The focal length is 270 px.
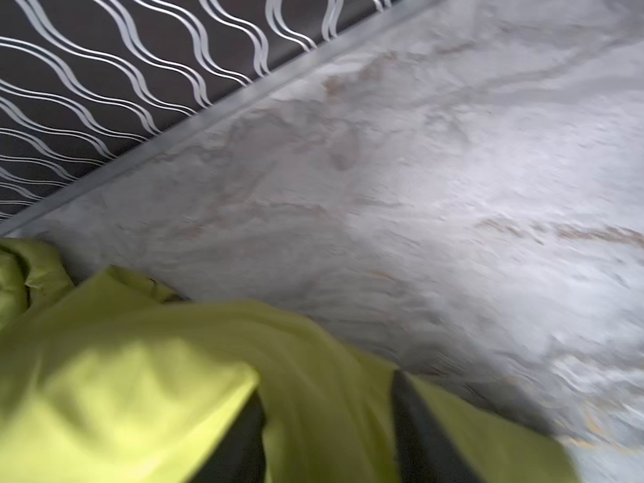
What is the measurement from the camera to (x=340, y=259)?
0.806ft

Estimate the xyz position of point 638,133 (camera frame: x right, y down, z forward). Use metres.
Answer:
(0.221, -0.071, 0.177)

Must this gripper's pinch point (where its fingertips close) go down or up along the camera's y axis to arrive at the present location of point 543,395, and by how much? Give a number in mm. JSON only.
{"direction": "down", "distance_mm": 54}

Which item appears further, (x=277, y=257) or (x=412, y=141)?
(x=277, y=257)

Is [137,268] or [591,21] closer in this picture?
[591,21]

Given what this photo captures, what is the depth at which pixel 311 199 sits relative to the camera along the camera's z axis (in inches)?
10.19

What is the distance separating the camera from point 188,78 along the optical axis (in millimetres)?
291

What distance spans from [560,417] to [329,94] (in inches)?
11.98

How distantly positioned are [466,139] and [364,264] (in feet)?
0.42

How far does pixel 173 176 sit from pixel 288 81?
16.7 centimetres

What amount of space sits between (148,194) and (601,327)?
44.2cm

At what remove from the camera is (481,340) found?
0.20 m

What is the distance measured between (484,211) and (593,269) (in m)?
0.08

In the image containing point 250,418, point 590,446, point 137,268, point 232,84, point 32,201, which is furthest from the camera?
point 32,201

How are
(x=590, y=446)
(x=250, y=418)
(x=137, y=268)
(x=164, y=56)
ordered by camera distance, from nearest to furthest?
1. (x=250, y=418)
2. (x=590, y=446)
3. (x=164, y=56)
4. (x=137, y=268)

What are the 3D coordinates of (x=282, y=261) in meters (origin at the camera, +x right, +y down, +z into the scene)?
(-0.038, 0.018, 0.266)

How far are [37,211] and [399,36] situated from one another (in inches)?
21.19

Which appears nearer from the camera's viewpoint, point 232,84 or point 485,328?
point 485,328

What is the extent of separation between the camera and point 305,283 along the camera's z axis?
25.6 cm

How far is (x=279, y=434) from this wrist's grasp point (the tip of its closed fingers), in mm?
34

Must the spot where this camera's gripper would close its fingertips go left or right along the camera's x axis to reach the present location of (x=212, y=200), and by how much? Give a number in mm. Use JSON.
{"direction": "left", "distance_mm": 122}

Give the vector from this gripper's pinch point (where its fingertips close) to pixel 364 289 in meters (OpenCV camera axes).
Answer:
(0.035, -0.010, 0.141)

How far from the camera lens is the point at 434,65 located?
227mm

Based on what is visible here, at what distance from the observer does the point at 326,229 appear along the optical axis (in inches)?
9.92

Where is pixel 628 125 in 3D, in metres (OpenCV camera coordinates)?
(0.216, -0.077, 0.179)

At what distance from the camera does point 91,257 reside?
36.0 centimetres

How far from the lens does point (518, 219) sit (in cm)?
19.9
